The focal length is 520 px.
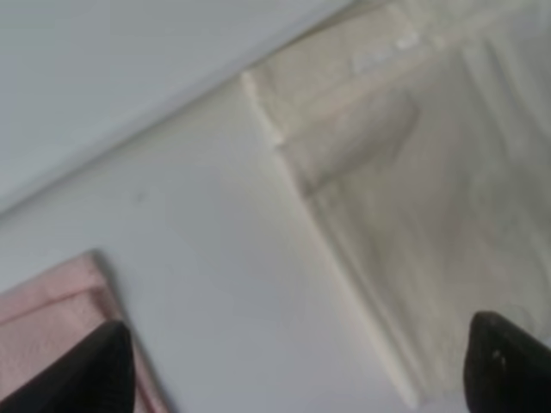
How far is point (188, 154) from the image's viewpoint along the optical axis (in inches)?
7.73

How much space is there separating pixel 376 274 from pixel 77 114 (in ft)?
0.42

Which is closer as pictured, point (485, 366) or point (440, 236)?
point (485, 366)

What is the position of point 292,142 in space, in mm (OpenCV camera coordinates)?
(7, -24, 200)

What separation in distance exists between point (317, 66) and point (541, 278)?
0.398 feet

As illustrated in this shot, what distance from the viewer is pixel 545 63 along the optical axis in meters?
0.21

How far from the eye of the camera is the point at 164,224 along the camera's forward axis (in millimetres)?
195

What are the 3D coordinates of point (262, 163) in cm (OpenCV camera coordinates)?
(-0.5, -1.5, 19.8)

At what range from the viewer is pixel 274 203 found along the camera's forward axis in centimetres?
19.8

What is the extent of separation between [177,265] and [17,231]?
58 millimetres

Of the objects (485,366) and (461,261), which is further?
(461,261)

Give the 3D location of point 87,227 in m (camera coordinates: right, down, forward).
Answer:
(-0.069, 0.009, 0.192)

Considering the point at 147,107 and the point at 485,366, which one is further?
the point at 147,107

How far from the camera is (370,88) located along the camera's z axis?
0.20 metres

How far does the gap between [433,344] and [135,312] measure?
11.5 cm

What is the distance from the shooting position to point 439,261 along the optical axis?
0.21 m

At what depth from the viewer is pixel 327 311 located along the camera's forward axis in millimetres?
200

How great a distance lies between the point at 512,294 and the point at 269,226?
10.0 centimetres

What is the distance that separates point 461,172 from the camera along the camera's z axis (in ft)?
0.68

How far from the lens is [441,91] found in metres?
0.20

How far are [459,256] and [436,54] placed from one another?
0.08 metres
